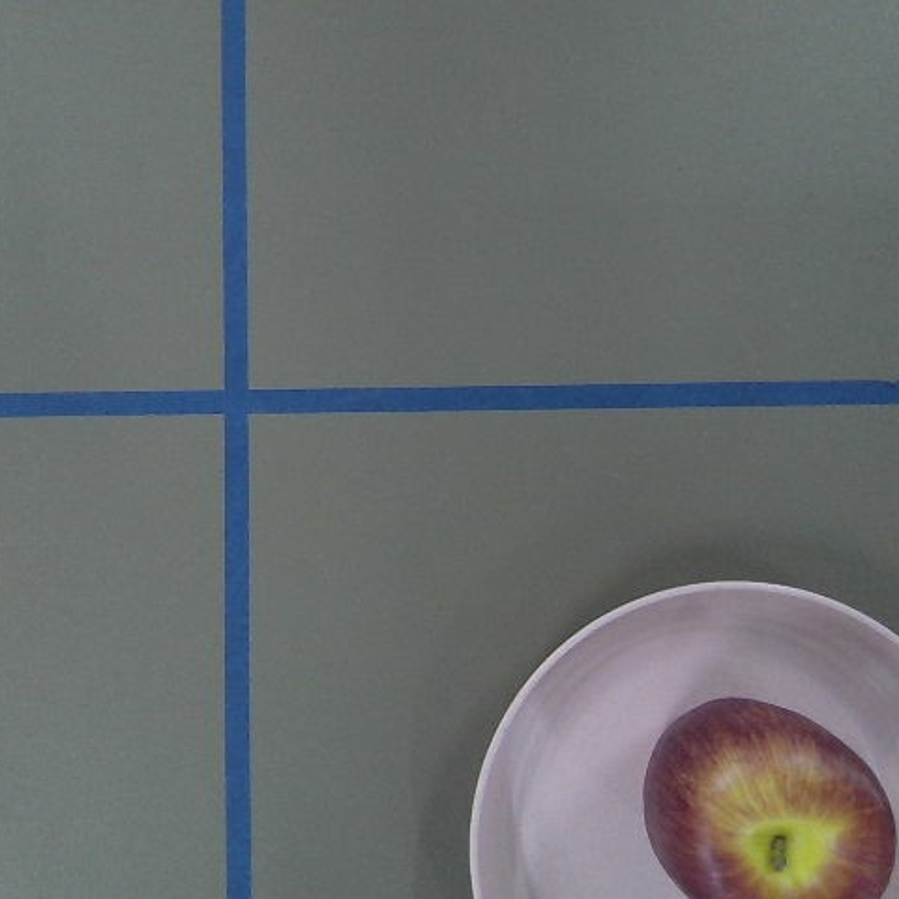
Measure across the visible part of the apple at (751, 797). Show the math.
Real size ~ 7.8 cm
Endpoints: (643, 797), (886, 797)
Apparent size = 886 - 643 = 243 px
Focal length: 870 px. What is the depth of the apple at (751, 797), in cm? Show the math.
Depth = focal length * real size / apparent size = 870 * 7.8 / 243 = 27.9 cm
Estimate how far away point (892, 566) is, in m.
0.354
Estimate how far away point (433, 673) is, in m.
0.356
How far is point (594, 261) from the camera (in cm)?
36.1
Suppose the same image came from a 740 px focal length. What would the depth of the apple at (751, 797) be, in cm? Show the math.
Depth = focal length * real size / apparent size = 740 * 7.8 / 243 = 23.8 cm
